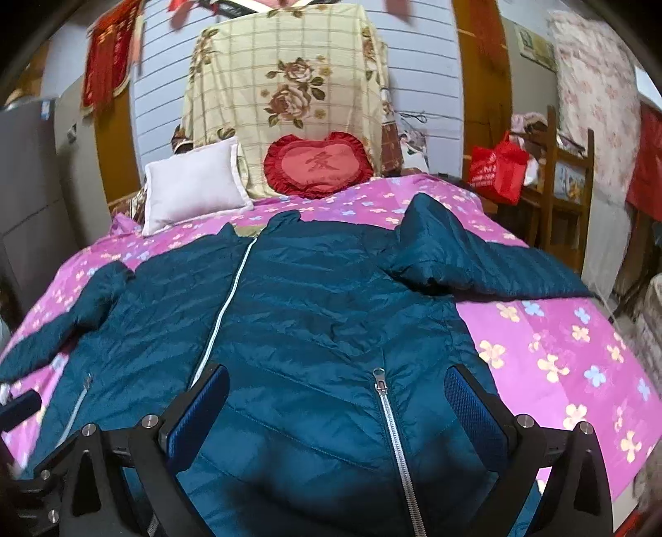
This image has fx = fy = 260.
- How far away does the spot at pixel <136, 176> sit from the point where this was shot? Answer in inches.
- 40.0 in
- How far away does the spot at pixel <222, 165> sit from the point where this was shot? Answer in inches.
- 32.8 in
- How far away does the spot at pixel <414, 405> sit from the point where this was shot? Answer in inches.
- 7.3 in
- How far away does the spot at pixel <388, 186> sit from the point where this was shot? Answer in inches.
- 34.7 in
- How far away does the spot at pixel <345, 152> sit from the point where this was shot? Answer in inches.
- 39.3 in
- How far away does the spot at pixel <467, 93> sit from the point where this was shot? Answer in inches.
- 34.5 in
